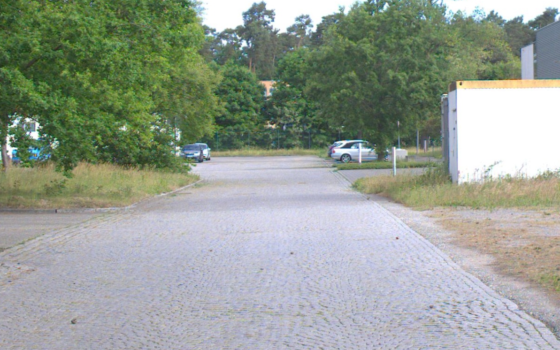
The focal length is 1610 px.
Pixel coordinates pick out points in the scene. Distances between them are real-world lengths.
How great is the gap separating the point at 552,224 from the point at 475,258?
6.80 meters

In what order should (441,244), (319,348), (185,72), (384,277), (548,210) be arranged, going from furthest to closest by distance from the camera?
(185,72)
(548,210)
(441,244)
(384,277)
(319,348)

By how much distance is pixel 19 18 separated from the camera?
37.3 metres

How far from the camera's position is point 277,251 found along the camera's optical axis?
21.6 metres

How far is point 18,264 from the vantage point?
19933 millimetres

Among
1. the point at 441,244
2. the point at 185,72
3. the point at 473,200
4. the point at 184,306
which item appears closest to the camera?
the point at 184,306

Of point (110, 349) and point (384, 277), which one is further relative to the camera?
point (384, 277)

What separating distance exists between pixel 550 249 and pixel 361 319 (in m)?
7.96

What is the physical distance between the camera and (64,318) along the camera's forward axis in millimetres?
14082

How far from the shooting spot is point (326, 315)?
45.5ft

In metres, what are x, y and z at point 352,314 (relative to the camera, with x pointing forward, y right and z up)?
(14.17, 0.64, -1.22)

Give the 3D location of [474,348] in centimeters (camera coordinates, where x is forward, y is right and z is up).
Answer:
(1151, 139, -124)

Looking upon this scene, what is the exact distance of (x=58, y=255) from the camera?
22427 millimetres

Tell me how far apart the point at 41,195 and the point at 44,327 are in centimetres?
2530

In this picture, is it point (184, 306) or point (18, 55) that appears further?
point (18, 55)

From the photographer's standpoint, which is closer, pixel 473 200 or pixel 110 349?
pixel 110 349

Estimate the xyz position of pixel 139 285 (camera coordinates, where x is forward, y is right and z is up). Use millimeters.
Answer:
(17122, -1494, -1169)

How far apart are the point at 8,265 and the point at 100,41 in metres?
17.5

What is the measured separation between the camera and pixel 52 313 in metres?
14.6

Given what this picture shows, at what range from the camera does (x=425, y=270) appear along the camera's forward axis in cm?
1850

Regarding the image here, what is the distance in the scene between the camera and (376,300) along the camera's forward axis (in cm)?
1495

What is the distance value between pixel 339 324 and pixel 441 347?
1.77 m

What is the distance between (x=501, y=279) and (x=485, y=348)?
5514 millimetres
